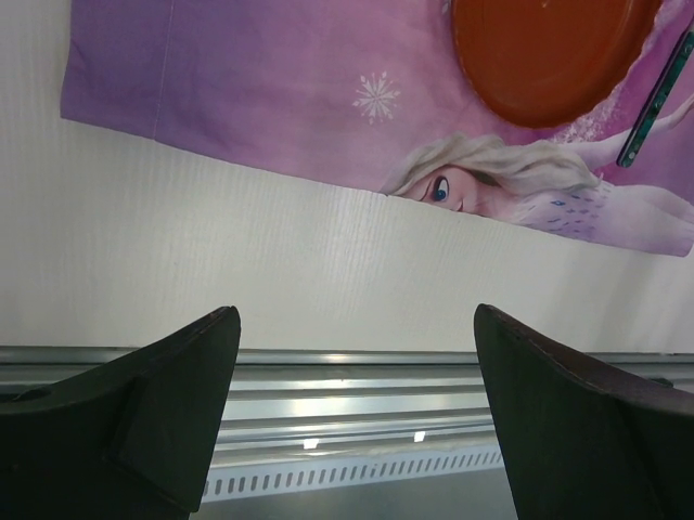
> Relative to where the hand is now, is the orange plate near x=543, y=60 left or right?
right
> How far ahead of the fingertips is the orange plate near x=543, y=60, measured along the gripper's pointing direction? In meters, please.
0.242
